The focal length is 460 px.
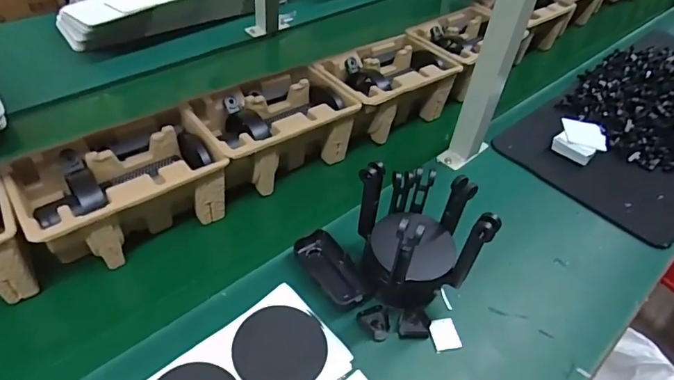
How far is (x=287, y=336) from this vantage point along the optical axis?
0.478 m

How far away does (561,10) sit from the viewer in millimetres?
1006

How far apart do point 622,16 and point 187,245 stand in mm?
1541

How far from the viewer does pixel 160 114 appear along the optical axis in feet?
2.046

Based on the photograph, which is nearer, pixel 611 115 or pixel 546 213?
pixel 546 213

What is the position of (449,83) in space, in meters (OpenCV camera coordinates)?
(0.197, -0.187, 0.803)

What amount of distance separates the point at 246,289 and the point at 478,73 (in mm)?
446

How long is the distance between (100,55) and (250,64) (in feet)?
1.026

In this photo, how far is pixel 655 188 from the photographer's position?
74.7 centimetres

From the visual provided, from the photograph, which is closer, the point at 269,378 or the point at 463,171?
the point at 269,378

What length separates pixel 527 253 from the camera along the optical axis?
637 mm

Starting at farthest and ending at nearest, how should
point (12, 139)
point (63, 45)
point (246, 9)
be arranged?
point (246, 9) > point (63, 45) > point (12, 139)

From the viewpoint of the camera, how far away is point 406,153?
829mm

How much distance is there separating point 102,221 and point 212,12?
2.317 feet

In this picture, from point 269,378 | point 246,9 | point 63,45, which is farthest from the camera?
point 246,9

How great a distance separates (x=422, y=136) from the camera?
0.850 m

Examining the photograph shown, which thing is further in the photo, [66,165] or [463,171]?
[463,171]

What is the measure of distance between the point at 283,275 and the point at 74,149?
29.5 centimetres

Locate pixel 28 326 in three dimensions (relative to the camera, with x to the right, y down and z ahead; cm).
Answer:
(-35.1, 15.4, 51.9)

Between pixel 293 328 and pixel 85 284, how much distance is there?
26.9 centimetres

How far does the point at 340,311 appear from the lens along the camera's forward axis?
0.536m

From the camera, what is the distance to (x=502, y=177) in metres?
0.729

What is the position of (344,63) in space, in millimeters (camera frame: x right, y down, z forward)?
(13, -212, 769)
